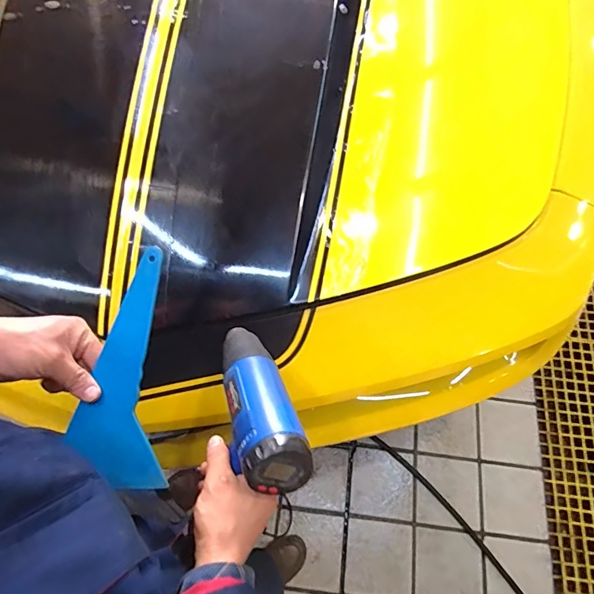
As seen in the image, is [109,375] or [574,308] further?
[574,308]

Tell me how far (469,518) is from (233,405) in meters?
1.212

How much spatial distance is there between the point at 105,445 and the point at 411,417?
0.663 metres

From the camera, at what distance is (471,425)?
146.6 cm

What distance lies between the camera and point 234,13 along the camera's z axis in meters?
0.757

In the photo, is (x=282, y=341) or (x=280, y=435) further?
(x=282, y=341)

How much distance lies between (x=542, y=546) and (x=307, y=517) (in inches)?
28.94

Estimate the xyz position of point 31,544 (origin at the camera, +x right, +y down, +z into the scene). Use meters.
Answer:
(-0.167, 0.156, 0.266)

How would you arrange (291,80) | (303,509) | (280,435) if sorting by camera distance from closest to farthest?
(280,435) → (291,80) → (303,509)

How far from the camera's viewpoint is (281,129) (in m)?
0.835

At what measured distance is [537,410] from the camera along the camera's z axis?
1492mm

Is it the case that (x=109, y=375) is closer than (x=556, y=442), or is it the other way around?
(x=109, y=375)

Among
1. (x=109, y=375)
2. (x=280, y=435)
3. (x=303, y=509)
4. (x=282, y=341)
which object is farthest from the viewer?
(x=303, y=509)

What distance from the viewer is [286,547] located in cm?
126.3

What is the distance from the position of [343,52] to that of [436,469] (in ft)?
4.091

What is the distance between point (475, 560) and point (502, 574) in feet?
0.424

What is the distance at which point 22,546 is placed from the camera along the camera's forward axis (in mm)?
263

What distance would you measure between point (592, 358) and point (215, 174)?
154.1 cm

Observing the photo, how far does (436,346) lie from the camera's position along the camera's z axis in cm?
73.1

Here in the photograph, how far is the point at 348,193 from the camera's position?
28.30 inches

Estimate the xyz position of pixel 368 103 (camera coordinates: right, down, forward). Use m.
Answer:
(0.126, -0.341, 0.748)

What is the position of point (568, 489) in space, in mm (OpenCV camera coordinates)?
(891, 633, 1392)

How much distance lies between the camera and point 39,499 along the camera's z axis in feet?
0.927
